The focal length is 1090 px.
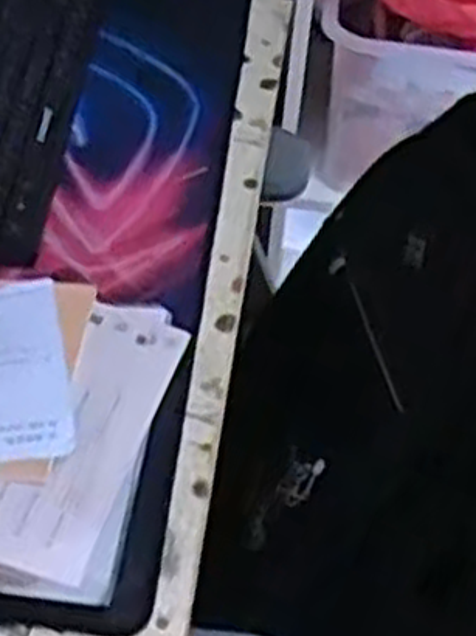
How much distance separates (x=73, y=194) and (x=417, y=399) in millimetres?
284

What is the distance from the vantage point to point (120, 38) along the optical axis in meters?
0.913

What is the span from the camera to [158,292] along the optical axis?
2.413 feet

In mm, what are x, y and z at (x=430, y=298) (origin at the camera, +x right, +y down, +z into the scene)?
(129, -12, 734)

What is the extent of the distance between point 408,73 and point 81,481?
819mm

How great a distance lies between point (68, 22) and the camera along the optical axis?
90.8 centimetres

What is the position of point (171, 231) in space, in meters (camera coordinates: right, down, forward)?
(-0.048, -0.061, 0.775)

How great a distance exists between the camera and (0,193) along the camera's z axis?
756 millimetres

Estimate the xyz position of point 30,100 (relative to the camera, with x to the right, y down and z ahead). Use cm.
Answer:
(-15.7, -16.4, 82.6)

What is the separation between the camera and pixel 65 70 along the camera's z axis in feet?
2.830

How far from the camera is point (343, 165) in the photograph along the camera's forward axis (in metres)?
1.331

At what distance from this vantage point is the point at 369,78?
1254 mm

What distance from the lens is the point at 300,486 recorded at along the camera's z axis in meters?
0.797

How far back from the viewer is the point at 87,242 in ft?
2.483
